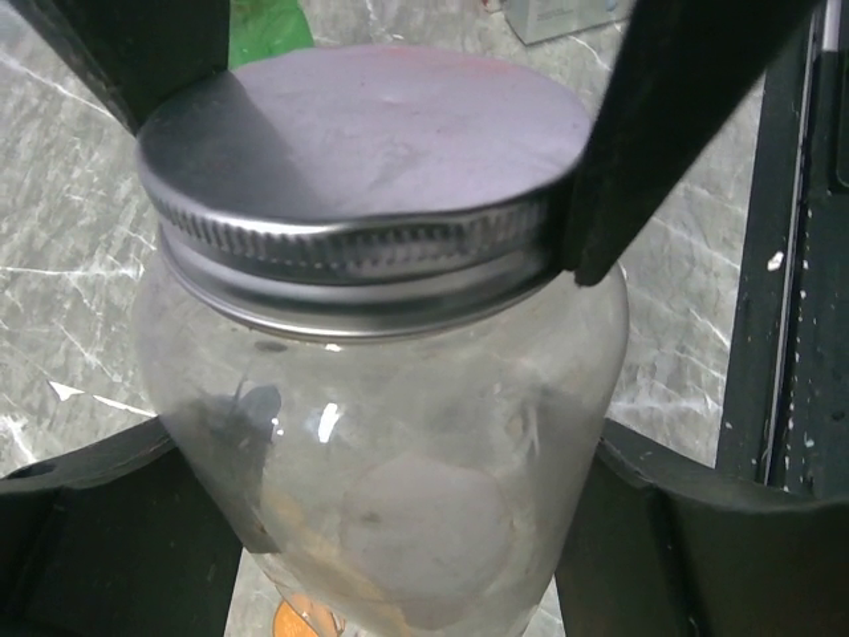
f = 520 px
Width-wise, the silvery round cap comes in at 4.1 centimetres.
